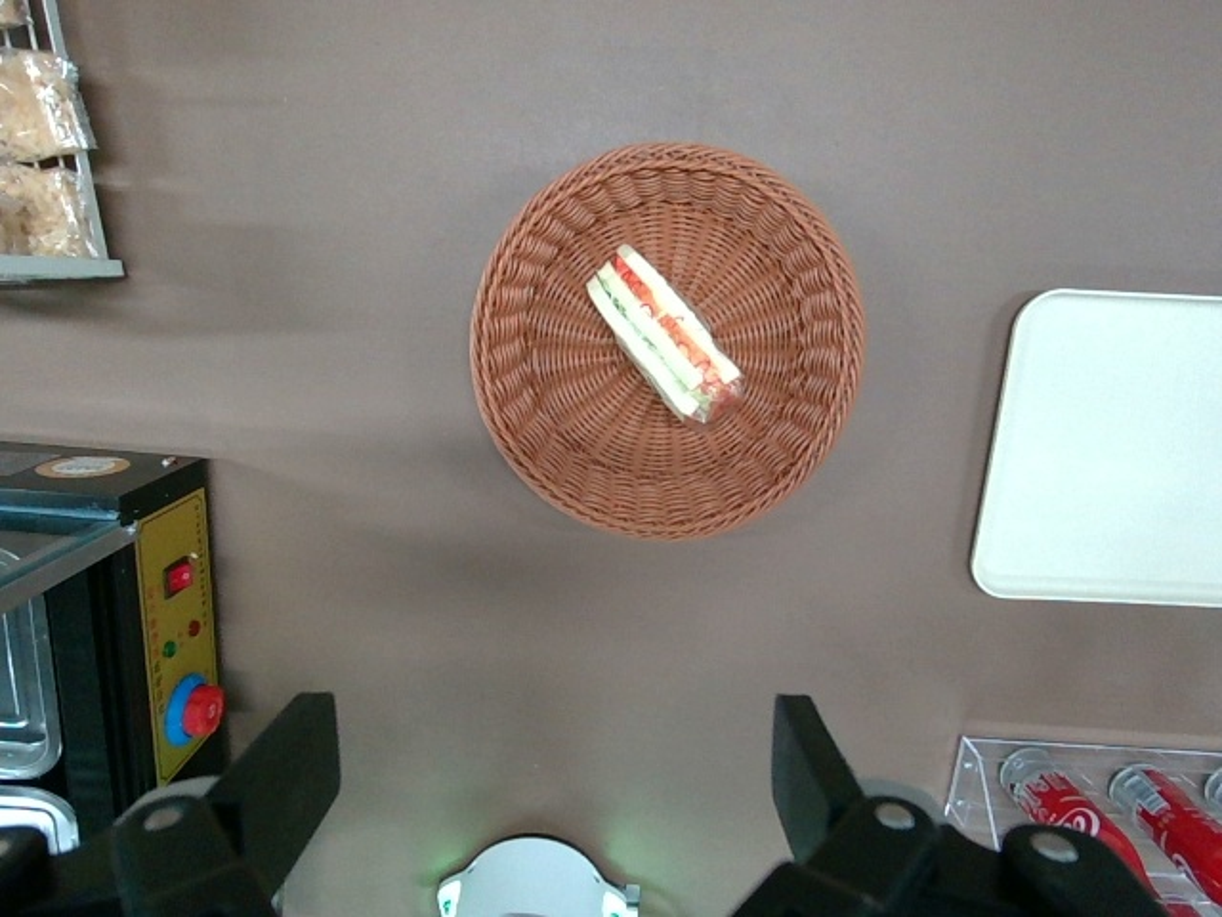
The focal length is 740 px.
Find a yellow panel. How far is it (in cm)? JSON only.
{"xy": [172, 610], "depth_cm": 58.5}
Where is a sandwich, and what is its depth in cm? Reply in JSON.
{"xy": [663, 333], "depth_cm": 50.8}
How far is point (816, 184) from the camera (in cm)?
57.1
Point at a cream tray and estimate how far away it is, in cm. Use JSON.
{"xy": [1119, 449], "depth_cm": 62.0}
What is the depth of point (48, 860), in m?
0.10
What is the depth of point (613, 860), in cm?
73.3
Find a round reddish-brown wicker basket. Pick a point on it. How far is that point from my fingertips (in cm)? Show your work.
Where the fingertips would meet: at (561, 705), depth ≈ 16.3 cm
Round reddish-brown wicker basket: at (535, 384), depth ≈ 60.1 cm
Forward = object depth − fingertip depth = 60.1 − 16.3 = 43.8 cm
Right of the fingertips ≈ -5.3 cm
Down from the fingertips ≈ -12.0 cm
Straight-line distance = √(forward² + right² + down²) = √(43.8² + (-5.3)² + (-12.0)²) = 45.7 cm
